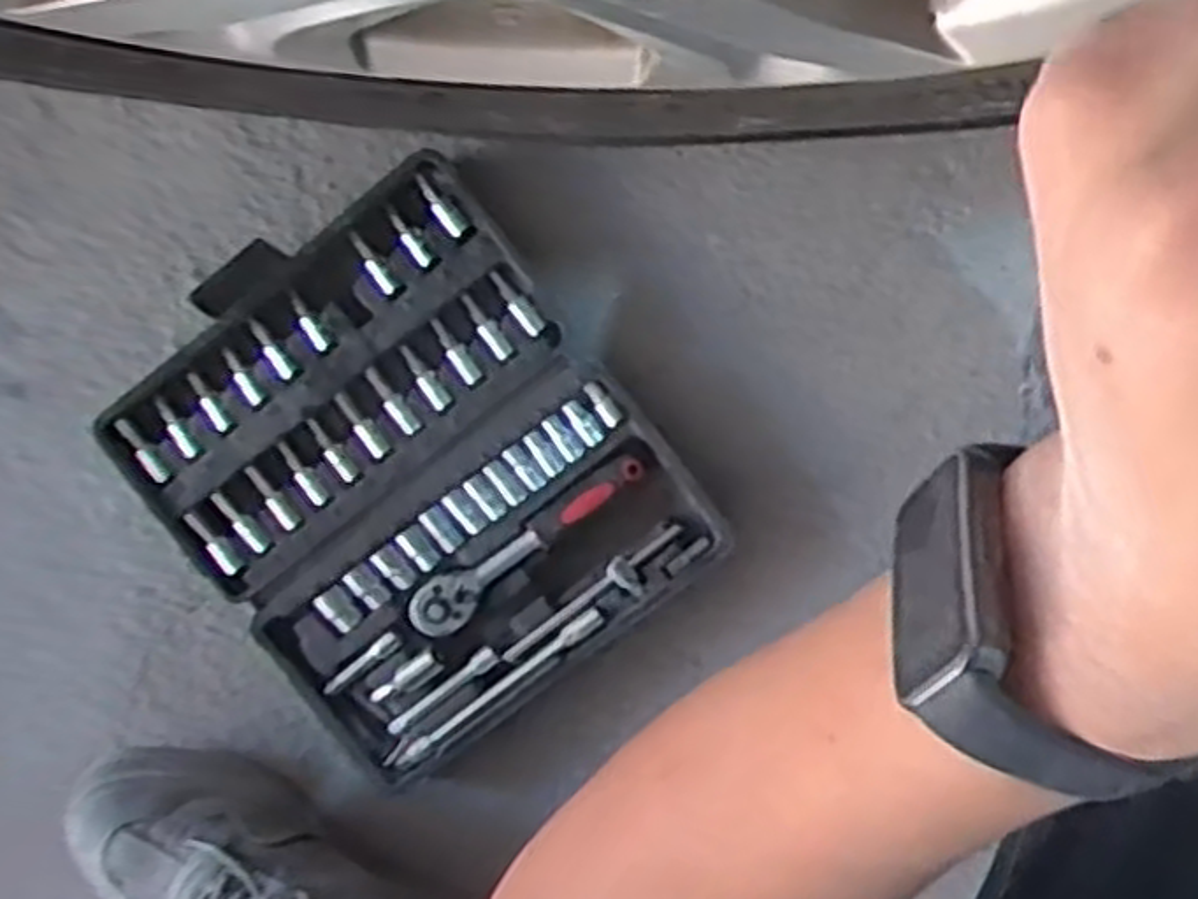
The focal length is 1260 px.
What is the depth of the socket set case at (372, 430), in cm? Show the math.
Opposite edges: (224, 266), (549, 684)
Real size ≈ 25.0 cm
Apparent size = √((549 − 224)² + (684 − 266)²) = 529 px
Distance from the camera = focal length × real size / apparent size = 1260 × 25.0 / 529 = 59.5 cm
